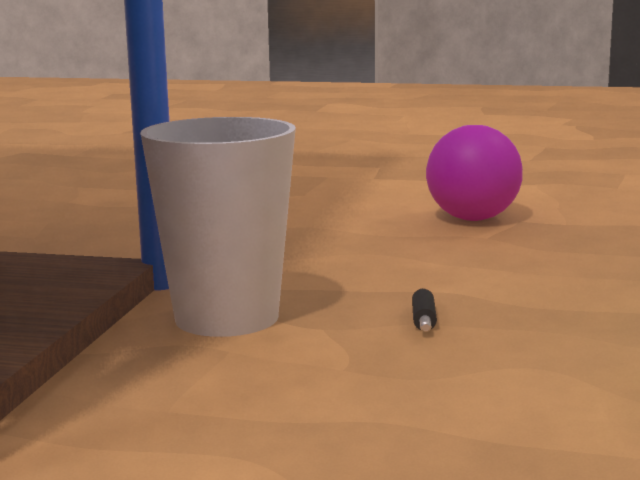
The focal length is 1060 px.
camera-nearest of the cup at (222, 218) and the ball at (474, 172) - The cup
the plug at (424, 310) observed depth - 535 millimetres
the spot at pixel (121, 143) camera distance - 1052 millimetres
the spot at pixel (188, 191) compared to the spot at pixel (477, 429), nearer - The spot at pixel (477, 429)
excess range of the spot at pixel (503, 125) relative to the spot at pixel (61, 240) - 399 millimetres
